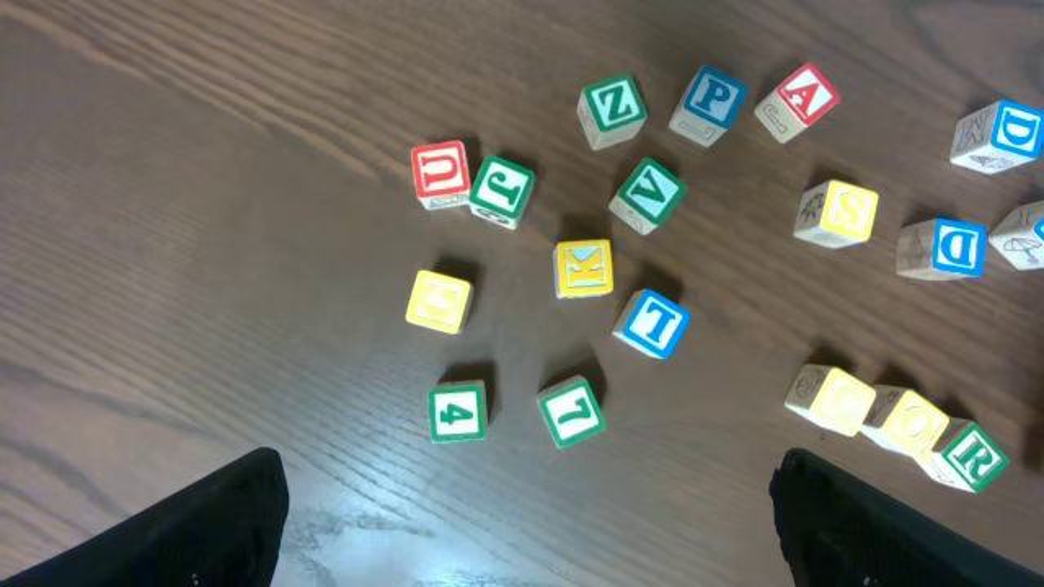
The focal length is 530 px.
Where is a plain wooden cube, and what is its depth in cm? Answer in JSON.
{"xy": [832, 398], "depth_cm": 29.6}
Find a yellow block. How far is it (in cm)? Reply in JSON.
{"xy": [441, 295], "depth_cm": 29.5}
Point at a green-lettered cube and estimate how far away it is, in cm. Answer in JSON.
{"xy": [454, 400], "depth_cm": 29.2}
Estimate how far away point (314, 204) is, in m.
0.328
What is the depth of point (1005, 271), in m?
0.334
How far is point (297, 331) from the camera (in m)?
0.322
